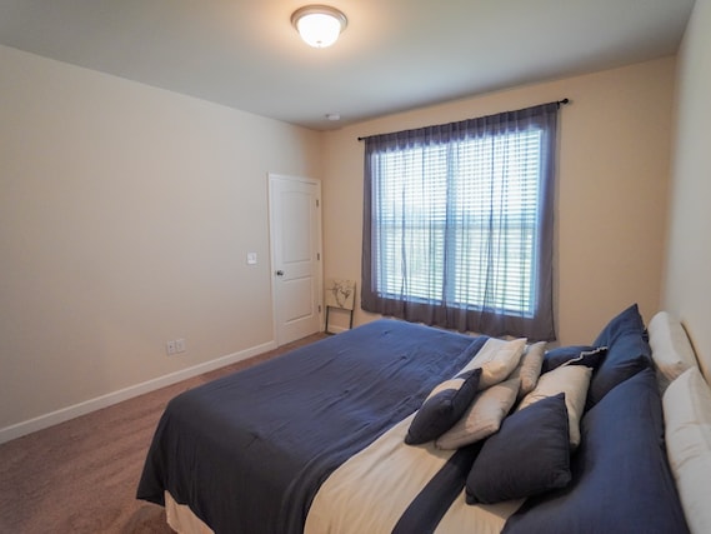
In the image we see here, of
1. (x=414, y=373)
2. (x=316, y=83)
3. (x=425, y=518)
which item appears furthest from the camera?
(x=316, y=83)

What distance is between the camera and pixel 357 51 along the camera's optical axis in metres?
2.47

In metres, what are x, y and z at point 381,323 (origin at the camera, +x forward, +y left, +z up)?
(2.97, -0.22, -0.47)

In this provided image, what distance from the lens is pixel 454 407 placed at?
50.8 inches

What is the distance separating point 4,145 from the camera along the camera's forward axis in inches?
93.9

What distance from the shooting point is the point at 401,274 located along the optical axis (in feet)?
13.2

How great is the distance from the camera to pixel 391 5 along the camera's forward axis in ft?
6.42

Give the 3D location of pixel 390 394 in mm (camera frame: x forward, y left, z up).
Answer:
(1758, -176, -638)

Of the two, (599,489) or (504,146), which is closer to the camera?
(599,489)

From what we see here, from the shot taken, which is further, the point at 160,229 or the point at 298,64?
the point at 160,229

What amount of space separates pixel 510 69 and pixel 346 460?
299 cm

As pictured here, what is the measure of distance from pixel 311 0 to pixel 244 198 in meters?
2.22

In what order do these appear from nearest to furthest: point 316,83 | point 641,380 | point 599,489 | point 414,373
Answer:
point 599,489 < point 641,380 < point 414,373 < point 316,83

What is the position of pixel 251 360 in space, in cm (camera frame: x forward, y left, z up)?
(388, 114, -103)

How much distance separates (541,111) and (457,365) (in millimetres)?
2351

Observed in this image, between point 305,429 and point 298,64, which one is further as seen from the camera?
point 298,64

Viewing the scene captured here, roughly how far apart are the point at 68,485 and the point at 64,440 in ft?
1.88

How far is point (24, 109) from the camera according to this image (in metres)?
2.45

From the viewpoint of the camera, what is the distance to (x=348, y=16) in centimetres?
206

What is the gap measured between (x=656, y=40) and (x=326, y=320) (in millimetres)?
4139

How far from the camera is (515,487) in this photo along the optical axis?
0.98m

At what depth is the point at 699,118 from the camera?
1738 mm

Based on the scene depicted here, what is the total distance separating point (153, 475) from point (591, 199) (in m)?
3.52
